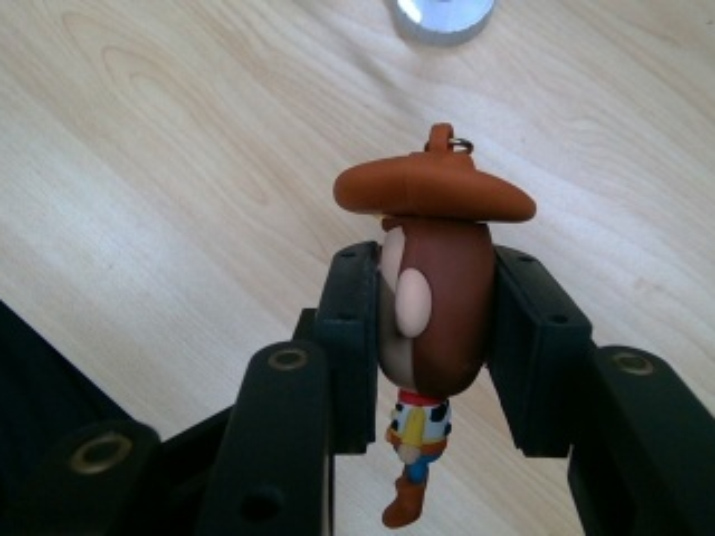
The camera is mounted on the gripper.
<question>Need depth of the point at (497,409) from the camera. Round it.</question>
<answer>It's 26 centimetres away.</answer>
<question>Quick one: depth of the point at (517,144)? Round it.</question>
<answer>About 27 centimetres.</answer>
<question>From where this photo was taken, how far away is the point at (392,309)? Round it.</question>
<answer>The camera is 9 centimetres from the point at (392,309).</answer>
<question>What distance is the point at (577,228) from the camera at? Round it.</question>
<answer>The camera is 27 centimetres from the point at (577,228).</answer>
<question>From the camera, how far is the point at (157,309)? Round it.</question>
<answer>Approximately 27 centimetres.</answer>
